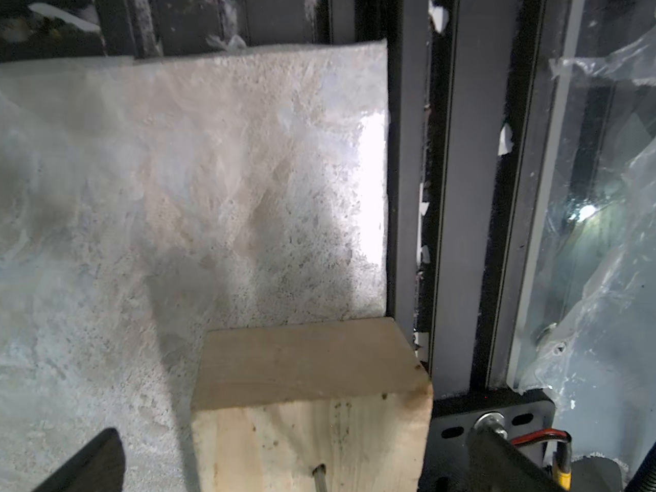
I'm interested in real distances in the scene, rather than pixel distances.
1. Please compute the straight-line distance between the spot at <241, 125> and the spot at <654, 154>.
15.9 cm
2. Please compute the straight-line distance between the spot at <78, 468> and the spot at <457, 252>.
14.2 cm
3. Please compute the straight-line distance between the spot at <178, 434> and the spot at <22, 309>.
8.3 cm
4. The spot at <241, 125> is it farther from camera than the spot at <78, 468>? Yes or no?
yes
